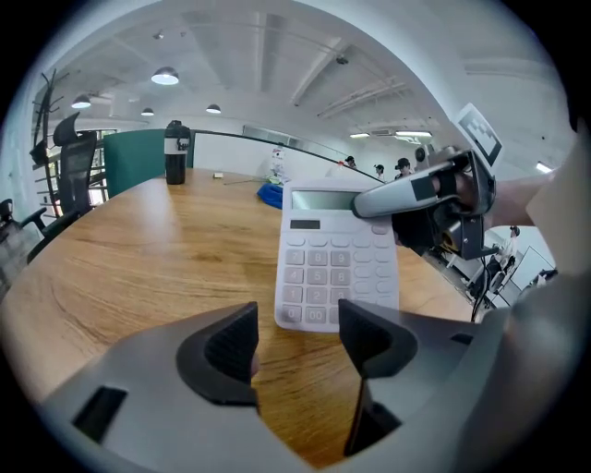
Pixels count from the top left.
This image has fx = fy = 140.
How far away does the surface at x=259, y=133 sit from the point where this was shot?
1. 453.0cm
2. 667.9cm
1
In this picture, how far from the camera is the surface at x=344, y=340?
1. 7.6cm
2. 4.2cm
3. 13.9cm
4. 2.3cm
1
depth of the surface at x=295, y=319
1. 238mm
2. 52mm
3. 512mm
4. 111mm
4
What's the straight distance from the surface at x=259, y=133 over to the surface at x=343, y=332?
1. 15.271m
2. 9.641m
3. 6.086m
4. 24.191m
3
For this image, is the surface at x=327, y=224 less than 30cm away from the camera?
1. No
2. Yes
2
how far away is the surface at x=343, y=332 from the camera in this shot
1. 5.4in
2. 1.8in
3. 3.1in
3
